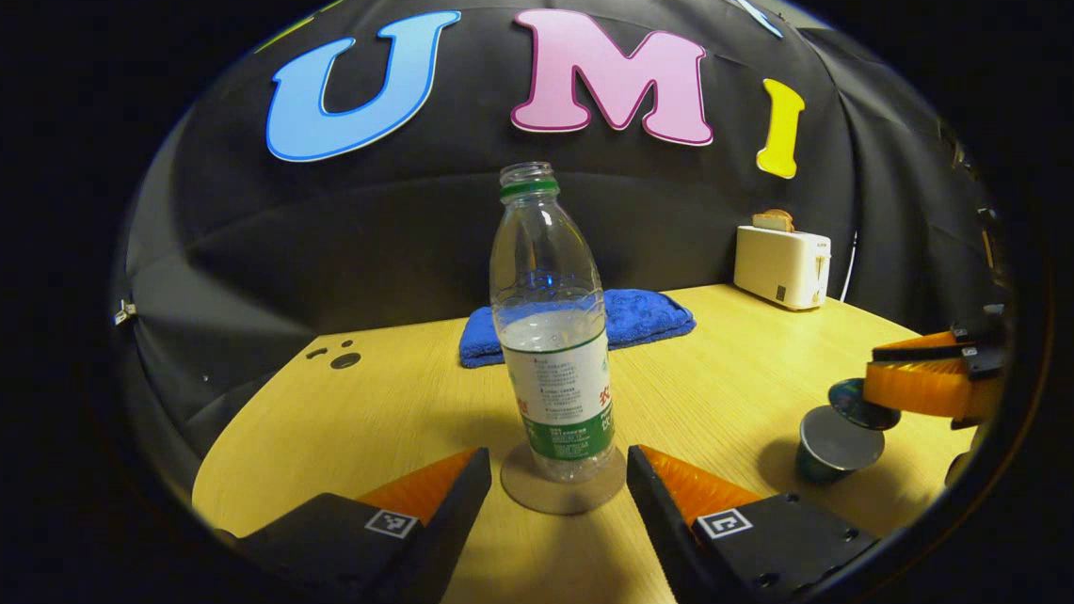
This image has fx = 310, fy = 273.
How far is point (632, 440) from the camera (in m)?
0.23
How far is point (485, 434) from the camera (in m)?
0.25
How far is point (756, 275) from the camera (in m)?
0.57
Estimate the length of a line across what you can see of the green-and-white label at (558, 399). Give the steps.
Real span ≈ 5.1 cm
Edge pixels: (518, 405), (609, 392)
Span in the image = √((609 − 518)² + (405 − 392)²) = 92 px
